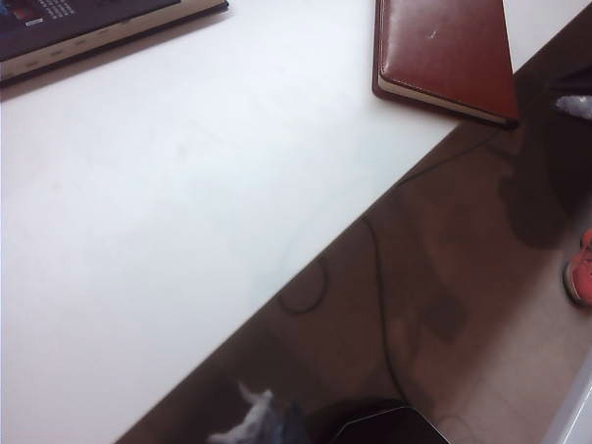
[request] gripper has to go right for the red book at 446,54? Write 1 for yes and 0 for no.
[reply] 1
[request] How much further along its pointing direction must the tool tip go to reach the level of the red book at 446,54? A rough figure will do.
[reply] 40 centimetres
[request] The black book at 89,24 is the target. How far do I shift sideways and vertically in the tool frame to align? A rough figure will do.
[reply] Left 16 centimetres / up 6 centimetres
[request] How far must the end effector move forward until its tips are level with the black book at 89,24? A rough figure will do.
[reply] 30 centimetres
